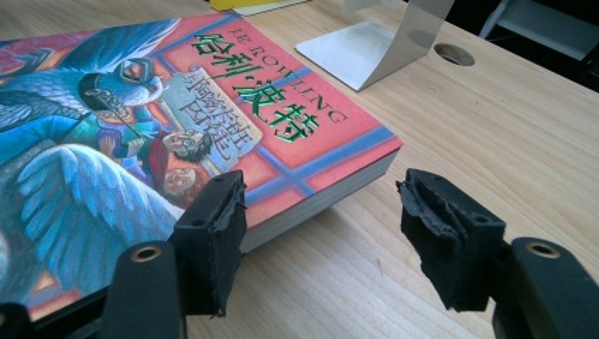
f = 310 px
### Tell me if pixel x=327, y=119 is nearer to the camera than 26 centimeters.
yep

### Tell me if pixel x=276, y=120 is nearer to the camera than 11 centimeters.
nope

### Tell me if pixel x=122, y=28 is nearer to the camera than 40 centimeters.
yep

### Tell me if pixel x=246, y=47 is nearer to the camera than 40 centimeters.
yep

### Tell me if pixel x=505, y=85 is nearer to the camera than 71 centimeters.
yep

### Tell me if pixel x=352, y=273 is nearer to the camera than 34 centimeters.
yep

